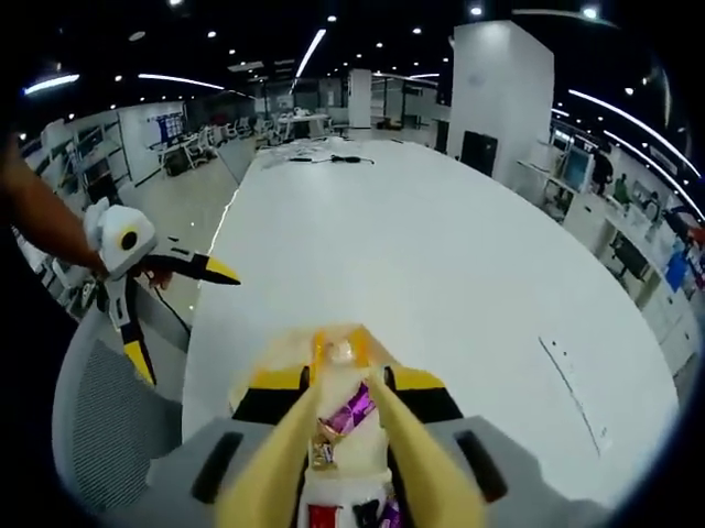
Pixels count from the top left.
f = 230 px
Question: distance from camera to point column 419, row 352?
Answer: Approx. 30.4 centimetres

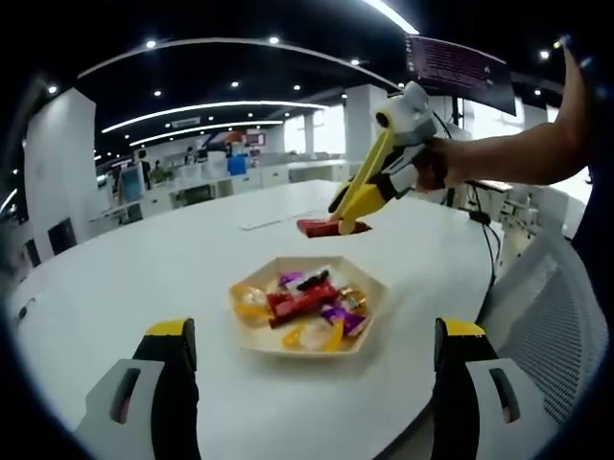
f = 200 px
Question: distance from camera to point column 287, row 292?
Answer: Approx. 29.4 centimetres

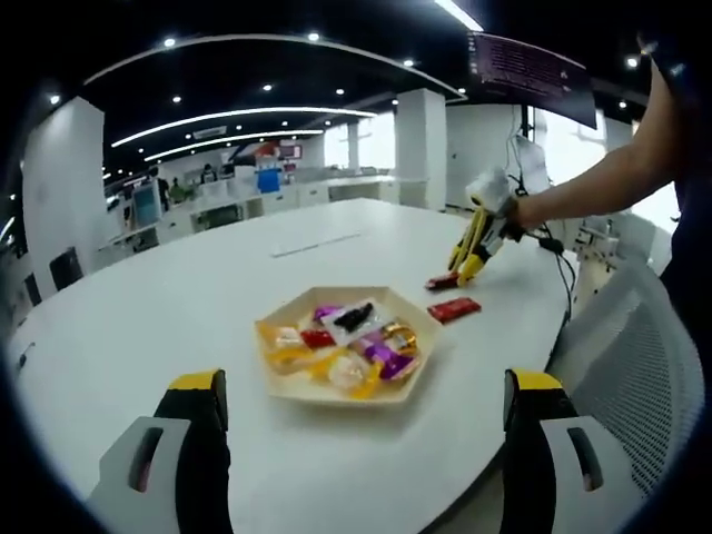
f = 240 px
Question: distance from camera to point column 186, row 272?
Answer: Approx. 49.6 centimetres

